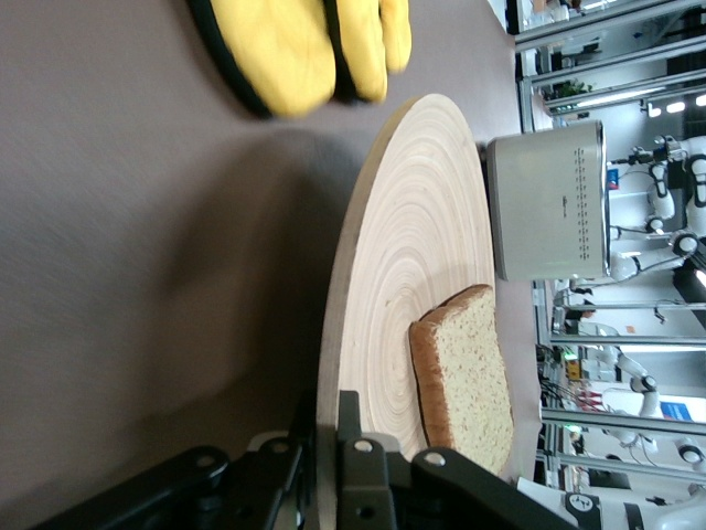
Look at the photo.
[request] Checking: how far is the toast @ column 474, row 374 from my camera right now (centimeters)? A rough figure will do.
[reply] 32
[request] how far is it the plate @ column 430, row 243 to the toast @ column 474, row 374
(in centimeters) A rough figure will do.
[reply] 11
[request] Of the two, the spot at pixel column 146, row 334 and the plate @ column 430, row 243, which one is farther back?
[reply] plate @ column 430, row 243
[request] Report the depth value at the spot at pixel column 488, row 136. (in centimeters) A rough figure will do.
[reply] 79
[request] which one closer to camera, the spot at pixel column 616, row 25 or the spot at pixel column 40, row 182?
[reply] spot at pixel column 40, row 182
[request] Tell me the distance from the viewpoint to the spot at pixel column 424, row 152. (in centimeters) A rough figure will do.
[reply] 25
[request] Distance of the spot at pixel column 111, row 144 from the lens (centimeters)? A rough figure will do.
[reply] 14
